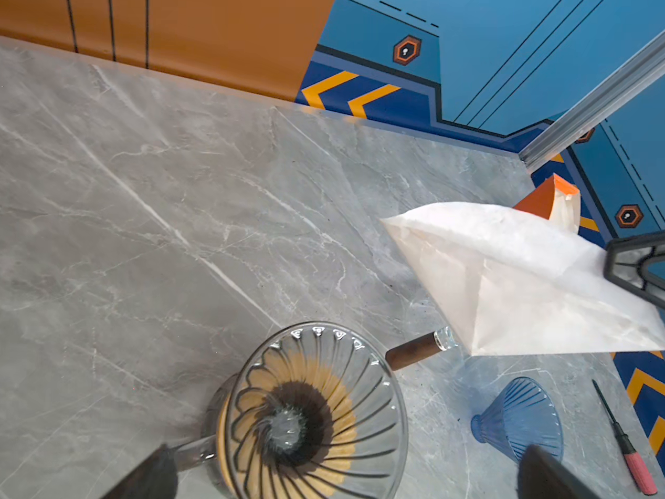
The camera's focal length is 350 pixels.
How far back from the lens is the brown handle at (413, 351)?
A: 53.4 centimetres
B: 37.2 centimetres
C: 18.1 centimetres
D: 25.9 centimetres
B
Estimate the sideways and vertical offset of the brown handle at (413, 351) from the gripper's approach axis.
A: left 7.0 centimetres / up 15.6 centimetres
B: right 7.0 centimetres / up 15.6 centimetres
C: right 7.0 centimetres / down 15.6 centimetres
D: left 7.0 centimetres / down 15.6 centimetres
C
